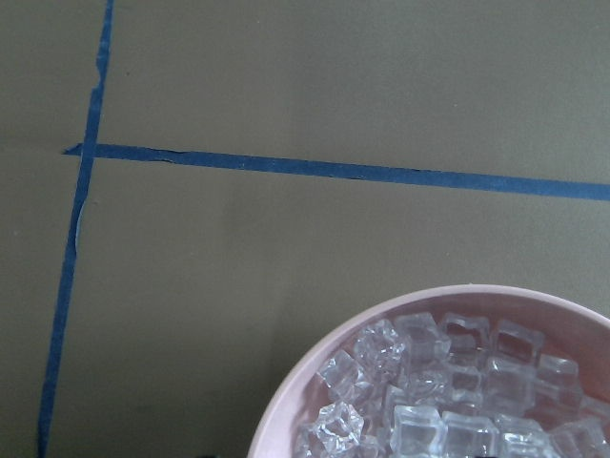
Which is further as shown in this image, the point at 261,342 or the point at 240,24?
the point at 240,24

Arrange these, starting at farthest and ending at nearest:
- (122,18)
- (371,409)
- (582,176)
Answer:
(122,18) > (582,176) > (371,409)

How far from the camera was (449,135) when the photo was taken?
28.8 cm

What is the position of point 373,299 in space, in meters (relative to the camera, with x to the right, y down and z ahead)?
(0.043, 0.046, 0.284)

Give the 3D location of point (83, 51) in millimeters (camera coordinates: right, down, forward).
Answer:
(-165, -131, 326)

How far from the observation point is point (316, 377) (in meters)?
0.232

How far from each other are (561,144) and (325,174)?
151mm

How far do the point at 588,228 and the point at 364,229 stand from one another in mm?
138

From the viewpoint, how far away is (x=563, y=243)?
0.897 feet

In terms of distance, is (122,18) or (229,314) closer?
(229,314)

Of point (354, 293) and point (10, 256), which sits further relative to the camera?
point (10, 256)

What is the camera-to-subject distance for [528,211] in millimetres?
278

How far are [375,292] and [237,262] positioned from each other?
0.093 m

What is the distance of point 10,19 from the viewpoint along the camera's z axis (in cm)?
33.6

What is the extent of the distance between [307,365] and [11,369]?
24.1cm

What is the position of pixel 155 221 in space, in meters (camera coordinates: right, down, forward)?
(-0.105, -0.004, 0.306)

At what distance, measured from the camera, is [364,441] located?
23.1cm

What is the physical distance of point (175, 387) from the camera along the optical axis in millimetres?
294

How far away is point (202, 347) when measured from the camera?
0.295 m

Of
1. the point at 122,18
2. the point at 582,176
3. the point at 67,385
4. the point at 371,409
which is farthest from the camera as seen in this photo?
the point at 122,18

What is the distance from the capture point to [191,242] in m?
0.302

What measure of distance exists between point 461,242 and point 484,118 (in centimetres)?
8.2

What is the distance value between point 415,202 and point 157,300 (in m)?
0.185
